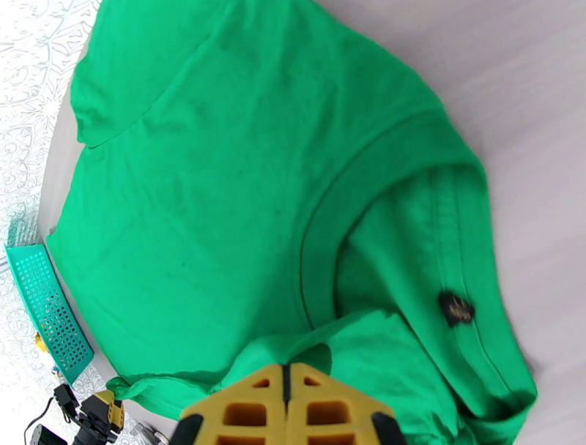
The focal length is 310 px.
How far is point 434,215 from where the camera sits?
0.374ft

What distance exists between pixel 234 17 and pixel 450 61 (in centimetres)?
10.4

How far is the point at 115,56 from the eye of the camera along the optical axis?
0.184 metres

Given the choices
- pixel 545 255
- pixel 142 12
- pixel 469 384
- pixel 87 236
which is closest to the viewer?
pixel 545 255

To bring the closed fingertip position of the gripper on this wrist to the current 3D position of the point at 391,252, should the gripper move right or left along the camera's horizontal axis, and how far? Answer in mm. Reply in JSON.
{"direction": "right", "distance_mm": 39}

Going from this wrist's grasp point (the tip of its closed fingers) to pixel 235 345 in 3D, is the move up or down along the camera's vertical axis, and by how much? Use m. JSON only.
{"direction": "down", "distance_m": 0.038}

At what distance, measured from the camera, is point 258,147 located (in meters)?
0.144

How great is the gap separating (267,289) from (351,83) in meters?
0.116

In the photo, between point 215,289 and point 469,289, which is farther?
point 215,289

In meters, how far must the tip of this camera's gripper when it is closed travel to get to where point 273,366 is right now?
0.012

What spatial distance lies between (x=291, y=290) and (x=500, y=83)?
141 millimetres

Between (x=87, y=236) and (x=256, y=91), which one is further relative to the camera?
(x=87, y=236)

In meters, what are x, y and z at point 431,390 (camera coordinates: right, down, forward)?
(0.073, 0.087, 0.131)

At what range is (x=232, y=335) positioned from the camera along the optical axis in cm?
20.4

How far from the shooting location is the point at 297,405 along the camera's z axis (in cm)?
6.5

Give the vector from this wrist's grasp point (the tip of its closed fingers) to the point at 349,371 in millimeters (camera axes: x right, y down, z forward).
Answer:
(29, 33, 66)

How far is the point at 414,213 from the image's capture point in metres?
0.118

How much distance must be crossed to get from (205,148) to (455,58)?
0.132 meters

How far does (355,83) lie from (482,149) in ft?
0.184

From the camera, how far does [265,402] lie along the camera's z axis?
67 millimetres

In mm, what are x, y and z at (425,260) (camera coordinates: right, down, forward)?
(56, 15, 120)

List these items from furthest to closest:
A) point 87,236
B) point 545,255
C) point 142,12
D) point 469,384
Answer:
point 87,236 > point 142,12 > point 469,384 > point 545,255

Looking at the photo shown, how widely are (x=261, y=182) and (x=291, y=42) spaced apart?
70mm

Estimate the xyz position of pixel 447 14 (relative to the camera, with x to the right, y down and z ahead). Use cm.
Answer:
(5.9, -8.0, 8.3)

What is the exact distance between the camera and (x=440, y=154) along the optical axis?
0.101 meters

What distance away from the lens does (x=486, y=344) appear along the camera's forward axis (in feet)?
0.370
